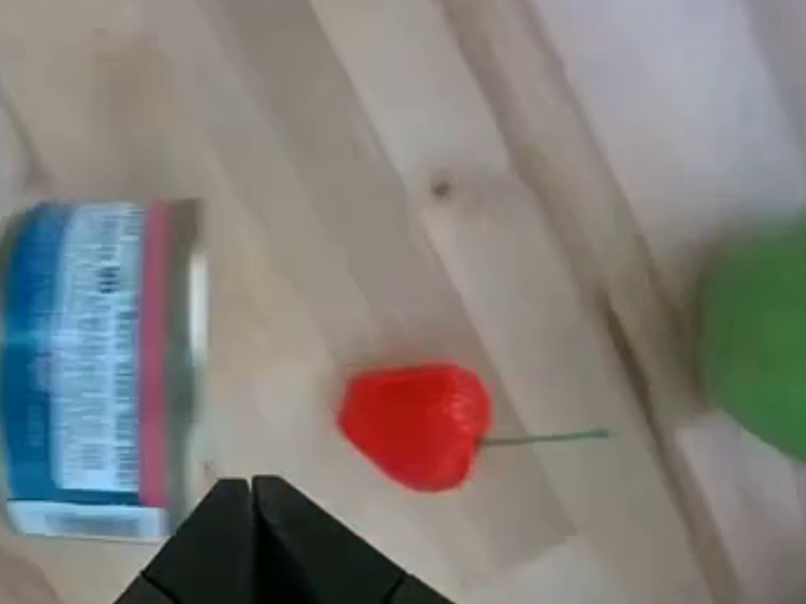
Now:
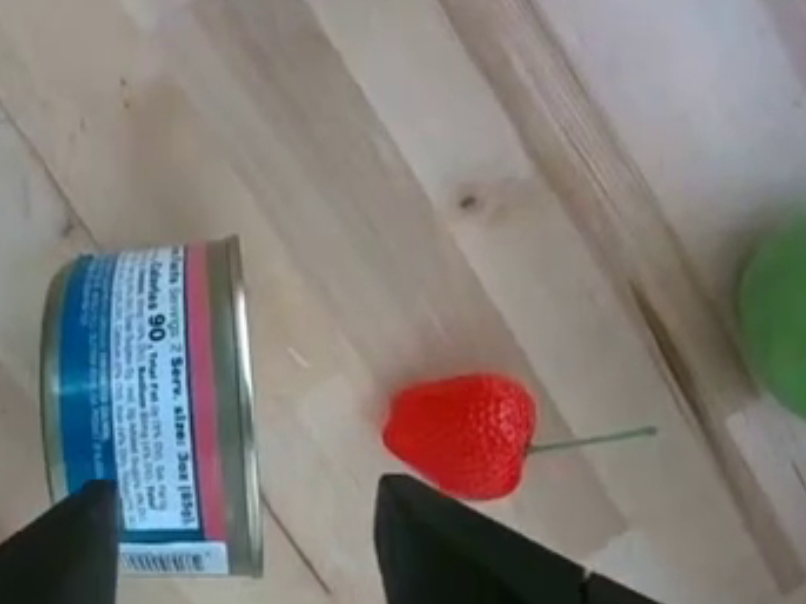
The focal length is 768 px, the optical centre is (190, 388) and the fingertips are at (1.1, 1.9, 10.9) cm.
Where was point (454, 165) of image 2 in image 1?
[431, 150]
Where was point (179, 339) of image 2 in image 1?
[128, 294]
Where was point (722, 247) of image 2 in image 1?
[690, 259]
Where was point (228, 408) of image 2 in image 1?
[176, 371]
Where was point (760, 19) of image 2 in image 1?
[743, 31]
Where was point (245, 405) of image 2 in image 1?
[193, 369]
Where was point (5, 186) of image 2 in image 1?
out of view
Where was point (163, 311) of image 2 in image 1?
[114, 264]
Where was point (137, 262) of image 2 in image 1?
[93, 213]
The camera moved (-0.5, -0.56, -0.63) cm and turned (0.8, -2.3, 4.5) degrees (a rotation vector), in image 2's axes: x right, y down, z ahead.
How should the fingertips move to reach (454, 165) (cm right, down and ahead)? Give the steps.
In image 1: (431, 150)
Lens distortion: small
Corrected for the turn = (431, 150) rotated by (-0.8, 2.3, -4.5) degrees = (445, 139)
Parallax in y = 139 - 165 = -26 px
Pixels from centre = 139 - 388 = -249 px
Depth = (focal length * move down - pixels from centre * move ahead) / parallax = (768 * (-0.56) - (-249) * (-0.63)) / (-26) = (-430.08 - 156.87) / (-26) = -586.95 / (-26) = 22.6 cm
Right of the camera = (x - centre x) * depth / focal length = (454 - 190) * 22.6 / 768 = 7.8 cm
Down from the camera = (y - centre y) * depth / focal length = (165 - 388) * 22.6 / 768 = -6.6 cm
From the fingertips = (right, down, depth) - fingertips = (7.8, -6.6, 22.6) - (1.1, 1.9, 10.9) = (6.7, -8.5, 11.7) cm
Is that point where the fingertips would close? no
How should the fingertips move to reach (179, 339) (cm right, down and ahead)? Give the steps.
In image 1: (128, 294)
Lens distortion: small
Corrected for the turn = (128, 294) rotated by (-0.8, 2.3, -4.5) degrees = (152, 309)
Parallax in y = 309 - 339 = -30 px
Pixels from centre = 309 - 388 = -79 px
Depth = (focal length * move down - pixels from centre * move ahead) / parallax = (768 * (-0.56) - (-79) * (-0.63)) / (-30) = (-430.08 - 49.77) / (-30) = -479.85 / (-30) = 16.0 cm
Right of the camera = (x - centre x) * depth / focal length = (179 - 190) * 16.0 / 768 = -0.2 cm
Down from the camera = (y - centre y) * depth / focal length = (339 - 388) * 16.0 / 768 = -1.0 cm
From the fingertips = (right, down, depth) - fingertips = (-0.2, -1.0, 16.0) - (1.1, 1.9, 10.9) = (-1.3, -2.9, 5.1) cm
Is that point where the fingertips would close? no
